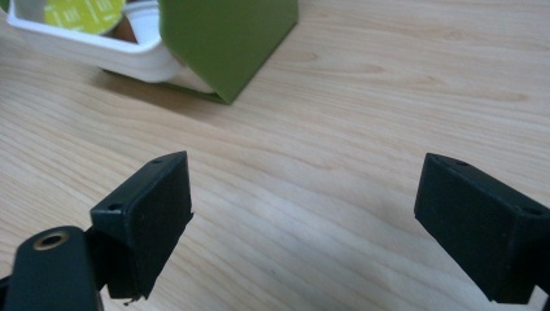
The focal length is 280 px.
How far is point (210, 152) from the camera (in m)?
0.171
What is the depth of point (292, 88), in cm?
19.9
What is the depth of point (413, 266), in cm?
11.9
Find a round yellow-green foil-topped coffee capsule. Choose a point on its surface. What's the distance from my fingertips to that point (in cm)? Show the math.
Where the fingertips would meet: at (296, 171), depth ≈ 11.2 cm
Round yellow-green foil-topped coffee capsule: at (90, 16), depth ≈ 18.9 cm
Ahead = object depth - fingertip depth = 18.9 - 11.2 = 7.7 cm
Right of the fingertips ≈ -13.3 cm
Down from the fingertips ≈ -10.1 cm
Straight-line distance = sqrt(ahead^2 + right^2 + down^2) = sqrt(7.7^2 + (-13.3)^2 + (-10.1)^2) = 18.4 cm
